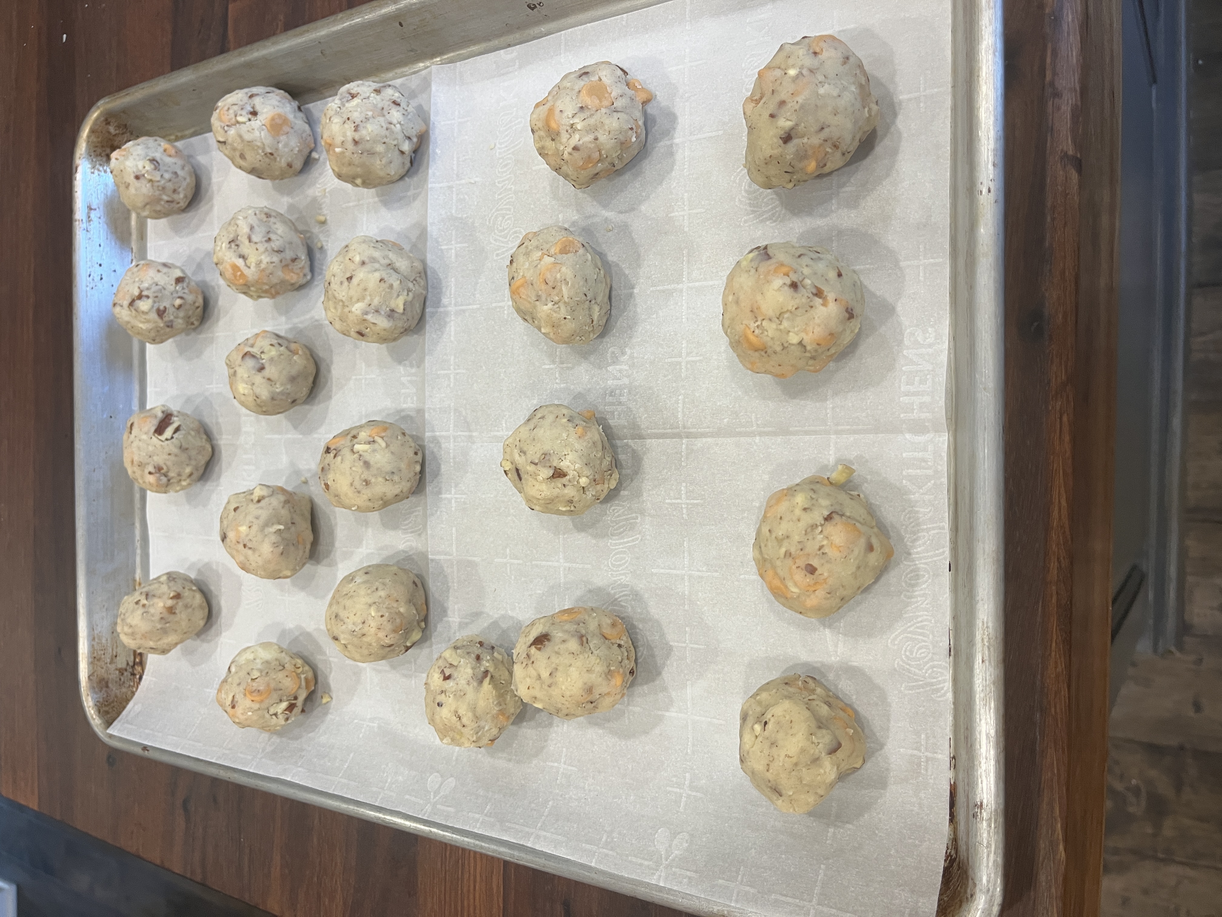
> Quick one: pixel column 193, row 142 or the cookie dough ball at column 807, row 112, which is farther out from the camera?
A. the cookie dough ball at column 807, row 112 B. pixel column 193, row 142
B
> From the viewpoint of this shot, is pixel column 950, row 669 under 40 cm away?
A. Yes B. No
A
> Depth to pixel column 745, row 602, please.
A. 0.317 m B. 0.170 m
A
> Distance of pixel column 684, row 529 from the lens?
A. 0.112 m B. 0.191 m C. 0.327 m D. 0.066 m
C
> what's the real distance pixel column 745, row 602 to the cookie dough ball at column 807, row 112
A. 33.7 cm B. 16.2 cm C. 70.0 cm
B
